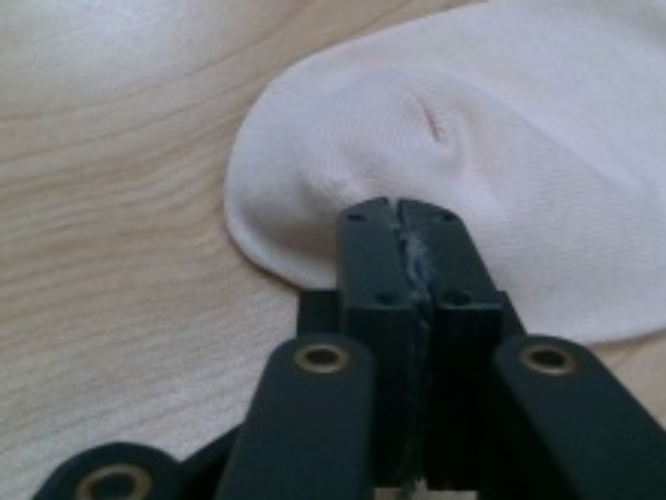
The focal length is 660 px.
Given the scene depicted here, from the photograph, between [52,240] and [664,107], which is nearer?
[52,240]

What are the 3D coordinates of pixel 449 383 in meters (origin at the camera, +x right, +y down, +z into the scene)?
(0.013, 0.015, 0.076)

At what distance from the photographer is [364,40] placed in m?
0.143

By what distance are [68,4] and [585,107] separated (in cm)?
11.1

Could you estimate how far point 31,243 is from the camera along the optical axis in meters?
0.112

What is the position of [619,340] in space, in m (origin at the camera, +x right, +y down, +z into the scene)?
(0.046, 0.015, 0.106)

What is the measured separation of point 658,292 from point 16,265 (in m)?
0.107

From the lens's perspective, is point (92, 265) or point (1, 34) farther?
point (1, 34)

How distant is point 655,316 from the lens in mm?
108

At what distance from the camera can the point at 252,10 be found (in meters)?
0.146

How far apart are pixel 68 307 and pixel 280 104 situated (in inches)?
2.12

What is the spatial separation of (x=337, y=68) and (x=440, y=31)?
0.025 m

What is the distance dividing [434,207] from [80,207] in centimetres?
6.3

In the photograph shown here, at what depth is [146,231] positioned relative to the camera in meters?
0.116

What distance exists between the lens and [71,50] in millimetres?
134

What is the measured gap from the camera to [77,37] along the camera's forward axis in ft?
0.446

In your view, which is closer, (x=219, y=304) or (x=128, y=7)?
(x=219, y=304)

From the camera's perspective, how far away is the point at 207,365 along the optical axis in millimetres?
105

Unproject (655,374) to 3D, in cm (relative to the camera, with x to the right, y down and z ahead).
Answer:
(5.5, 2.1, 11.3)

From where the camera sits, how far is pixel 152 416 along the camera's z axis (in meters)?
0.100
